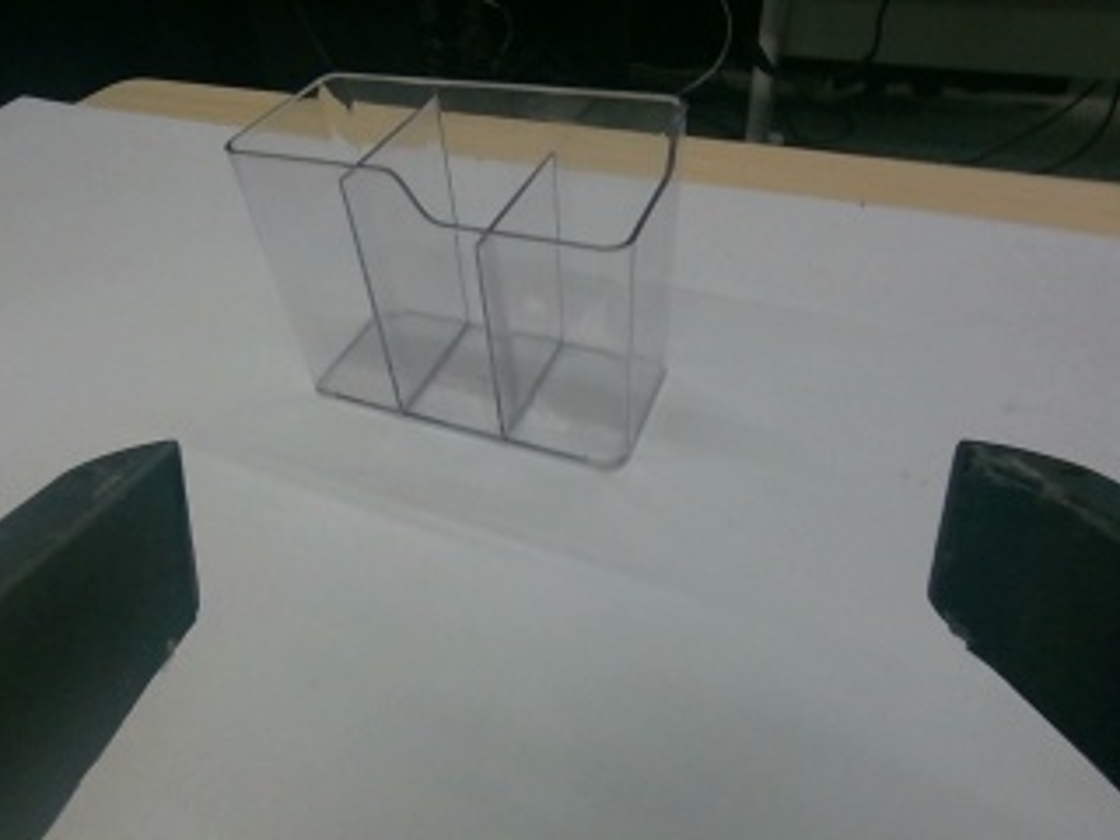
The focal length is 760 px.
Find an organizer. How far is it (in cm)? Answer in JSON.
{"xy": [460, 204], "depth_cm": 26.9}
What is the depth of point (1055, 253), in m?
0.312
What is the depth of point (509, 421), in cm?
26.0
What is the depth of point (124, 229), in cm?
41.2
